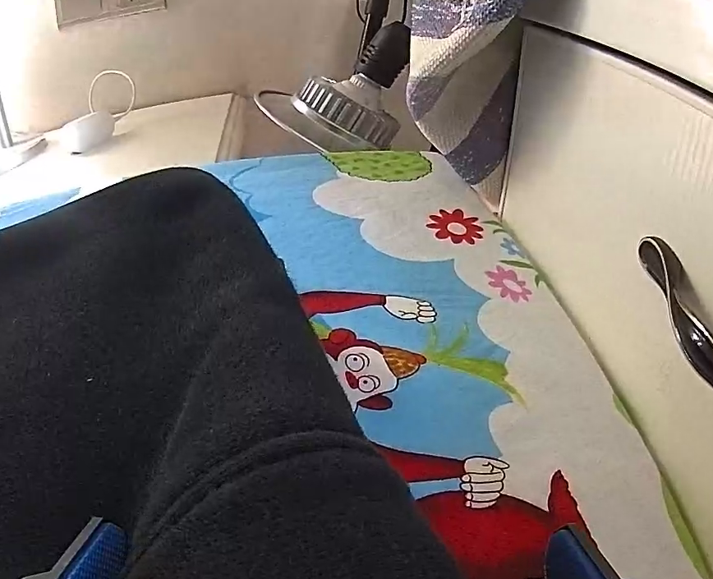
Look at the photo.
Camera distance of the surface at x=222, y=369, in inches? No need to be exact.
About 5 inches.
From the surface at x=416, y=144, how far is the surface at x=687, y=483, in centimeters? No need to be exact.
About 46 centimeters.
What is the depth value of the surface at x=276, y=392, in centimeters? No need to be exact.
About 11 centimeters.
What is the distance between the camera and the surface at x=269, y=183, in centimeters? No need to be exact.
About 37 centimeters.
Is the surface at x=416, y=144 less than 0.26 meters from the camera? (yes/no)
No.
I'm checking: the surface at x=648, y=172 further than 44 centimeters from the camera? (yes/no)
No.
